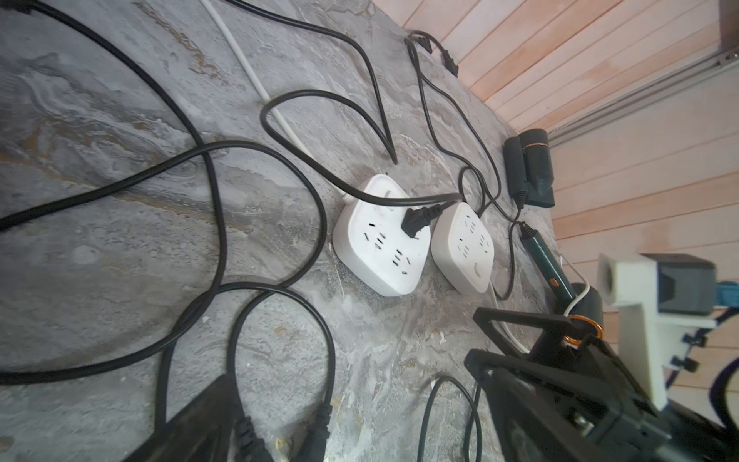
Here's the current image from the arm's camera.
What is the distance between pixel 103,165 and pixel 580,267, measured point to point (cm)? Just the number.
88.9

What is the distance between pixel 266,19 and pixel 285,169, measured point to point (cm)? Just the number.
14.8

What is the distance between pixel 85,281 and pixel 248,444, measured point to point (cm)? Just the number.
12.6

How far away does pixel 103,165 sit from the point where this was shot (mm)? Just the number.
155

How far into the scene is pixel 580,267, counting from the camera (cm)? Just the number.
66.7

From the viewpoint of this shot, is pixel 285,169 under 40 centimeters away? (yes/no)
Yes.

